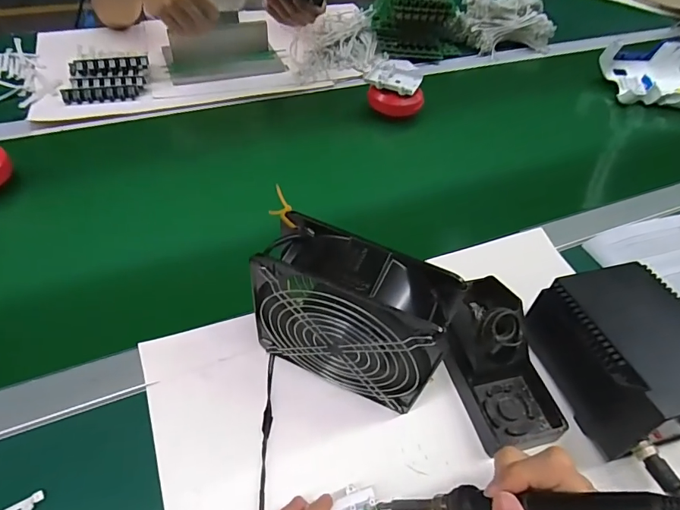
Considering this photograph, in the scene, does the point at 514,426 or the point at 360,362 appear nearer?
the point at 360,362

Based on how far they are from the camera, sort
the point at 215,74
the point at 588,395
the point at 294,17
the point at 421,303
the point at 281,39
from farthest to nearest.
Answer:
the point at 281,39 > the point at 215,74 > the point at 294,17 > the point at 588,395 > the point at 421,303

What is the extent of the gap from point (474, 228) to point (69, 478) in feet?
3.216

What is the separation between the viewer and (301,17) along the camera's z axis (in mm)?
664

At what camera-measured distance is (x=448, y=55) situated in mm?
869

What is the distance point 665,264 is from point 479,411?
1.107ft

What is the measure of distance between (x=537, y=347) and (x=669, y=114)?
0.652 m

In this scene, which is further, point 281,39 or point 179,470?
point 281,39

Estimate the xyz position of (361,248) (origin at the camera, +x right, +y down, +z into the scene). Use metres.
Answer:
(0.016, -0.005, 0.312)

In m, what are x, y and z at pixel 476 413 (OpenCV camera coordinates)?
(0.120, 0.139, 0.380)

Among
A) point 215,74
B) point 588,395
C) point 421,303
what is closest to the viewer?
point 421,303

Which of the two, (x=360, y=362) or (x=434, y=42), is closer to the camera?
(x=360, y=362)

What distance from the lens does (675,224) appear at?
57.6cm

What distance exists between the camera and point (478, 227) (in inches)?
43.19

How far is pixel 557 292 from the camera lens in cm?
39.9

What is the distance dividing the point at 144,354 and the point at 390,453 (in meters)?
0.237

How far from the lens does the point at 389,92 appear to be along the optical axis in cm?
68.0

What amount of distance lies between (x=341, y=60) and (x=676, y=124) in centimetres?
62.4

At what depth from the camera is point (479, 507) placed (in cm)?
25.8

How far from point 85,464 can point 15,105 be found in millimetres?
559

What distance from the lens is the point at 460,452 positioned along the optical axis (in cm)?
37.0

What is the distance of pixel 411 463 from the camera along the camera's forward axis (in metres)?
0.363

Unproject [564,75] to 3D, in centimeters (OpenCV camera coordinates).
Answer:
(47.2, -37.7, 91.4)
